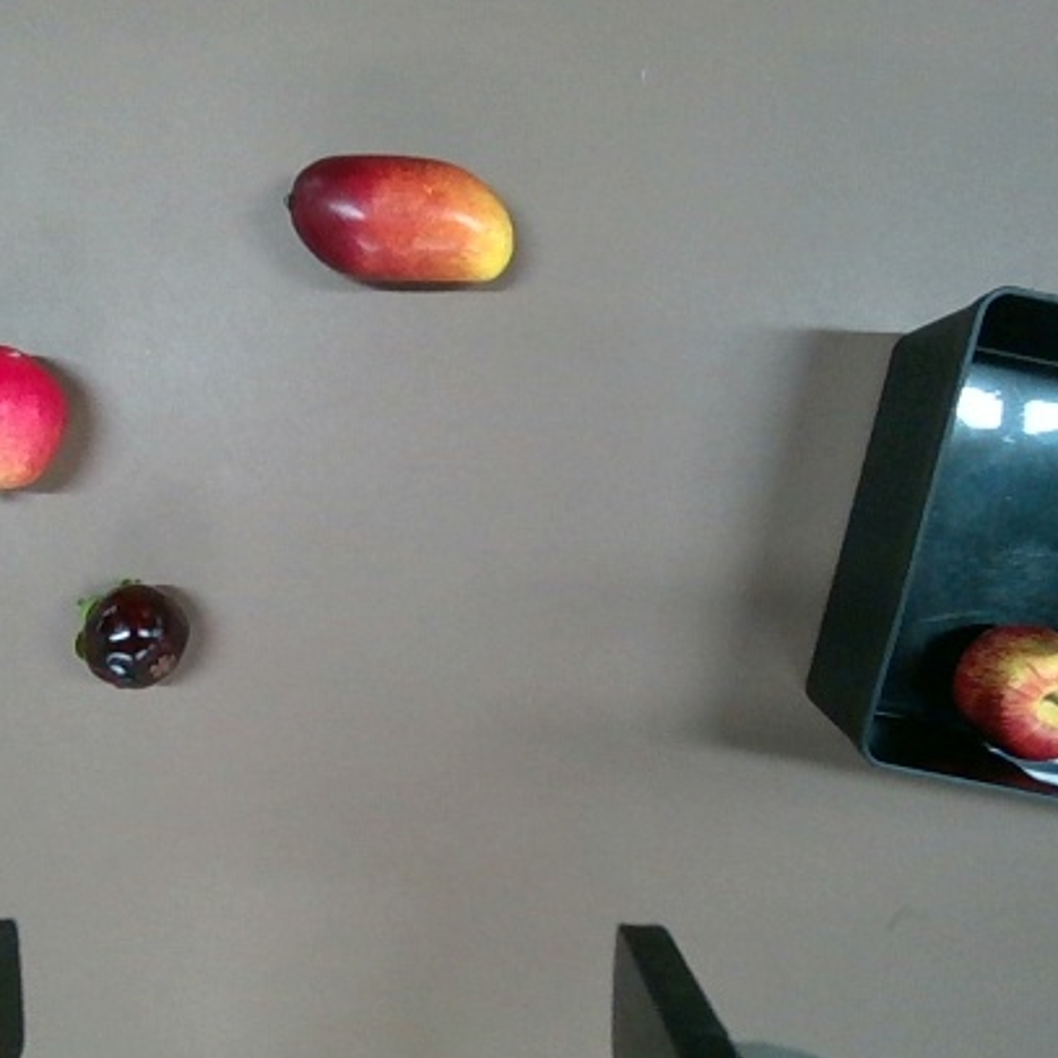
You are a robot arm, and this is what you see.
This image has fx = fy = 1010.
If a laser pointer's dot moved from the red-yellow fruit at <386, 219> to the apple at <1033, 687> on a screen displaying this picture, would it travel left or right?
Right

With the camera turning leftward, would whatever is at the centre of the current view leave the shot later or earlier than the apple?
Later

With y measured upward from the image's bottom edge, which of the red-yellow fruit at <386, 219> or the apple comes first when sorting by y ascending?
The apple

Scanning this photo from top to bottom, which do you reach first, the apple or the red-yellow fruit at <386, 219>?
The red-yellow fruit

